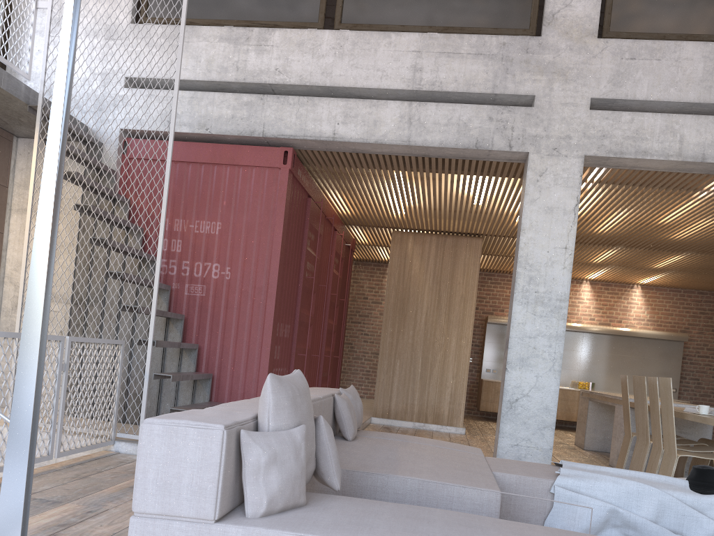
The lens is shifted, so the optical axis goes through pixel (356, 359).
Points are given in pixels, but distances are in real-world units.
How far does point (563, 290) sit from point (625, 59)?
229cm

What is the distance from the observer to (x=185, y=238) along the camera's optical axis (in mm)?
6611

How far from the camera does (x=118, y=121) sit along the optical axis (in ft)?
21.7

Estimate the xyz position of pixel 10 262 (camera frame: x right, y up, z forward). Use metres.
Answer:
(-3.83, 1.08, 6.76)

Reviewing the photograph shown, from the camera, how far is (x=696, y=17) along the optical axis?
232 inches

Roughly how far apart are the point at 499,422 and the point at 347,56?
13.2 ft

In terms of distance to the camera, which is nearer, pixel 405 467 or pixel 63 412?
pixel 405 467

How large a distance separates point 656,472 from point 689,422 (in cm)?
212

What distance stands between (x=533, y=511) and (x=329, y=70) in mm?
4813

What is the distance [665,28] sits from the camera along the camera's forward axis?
5.94 meters

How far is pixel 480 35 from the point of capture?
6.08 meters

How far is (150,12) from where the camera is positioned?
6.66 metres

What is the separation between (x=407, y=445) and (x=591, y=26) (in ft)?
14.9

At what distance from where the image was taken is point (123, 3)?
6602 mm

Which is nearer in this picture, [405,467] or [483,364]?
[405,467]

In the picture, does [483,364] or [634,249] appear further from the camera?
[483,364]

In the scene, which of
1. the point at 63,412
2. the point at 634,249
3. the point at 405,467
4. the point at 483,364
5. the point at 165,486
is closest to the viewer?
the point at 165,486

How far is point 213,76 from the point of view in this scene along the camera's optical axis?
6.46 m

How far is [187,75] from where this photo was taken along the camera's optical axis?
256 inches

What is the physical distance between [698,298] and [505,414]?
947cm

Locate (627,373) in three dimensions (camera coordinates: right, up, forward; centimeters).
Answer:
(573, -27, 1298)

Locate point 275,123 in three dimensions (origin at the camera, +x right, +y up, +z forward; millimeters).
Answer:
(-845, 2456, 6361)

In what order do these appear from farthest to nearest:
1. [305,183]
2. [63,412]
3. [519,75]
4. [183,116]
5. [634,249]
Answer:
[634,249] → [305,183] → [183,116] → [519,75] → [63,412]
